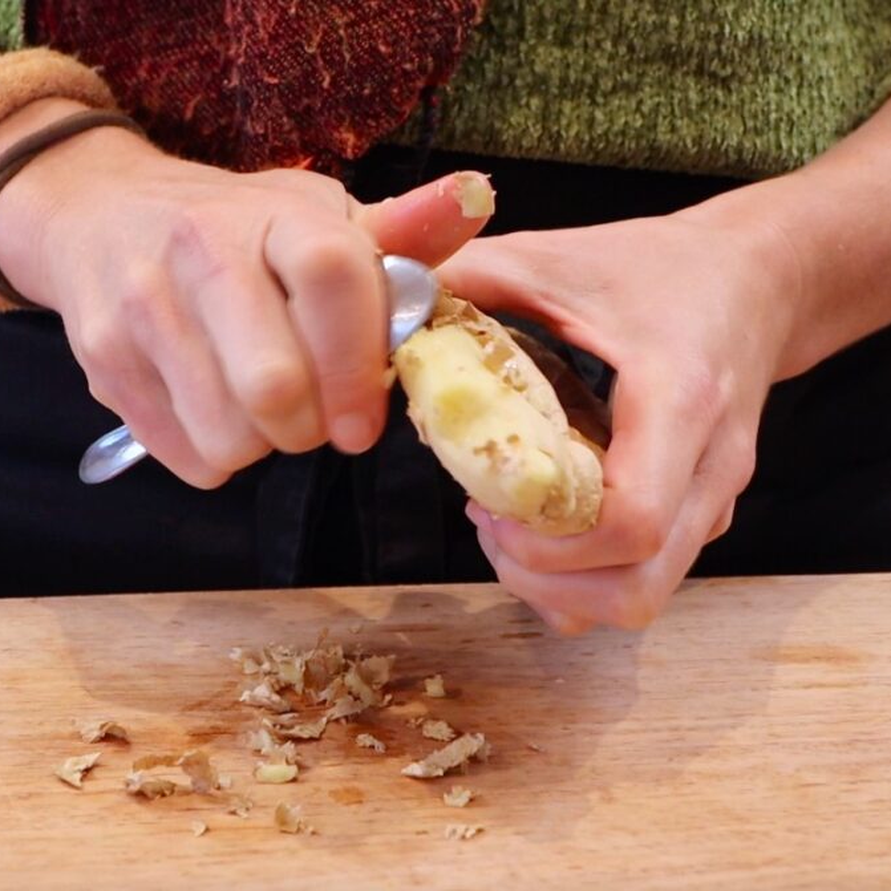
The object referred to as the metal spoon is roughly 14.2 cm long.
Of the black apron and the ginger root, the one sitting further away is the black apron.
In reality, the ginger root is 4.5 cm wide.
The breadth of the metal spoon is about 3.2 cm.
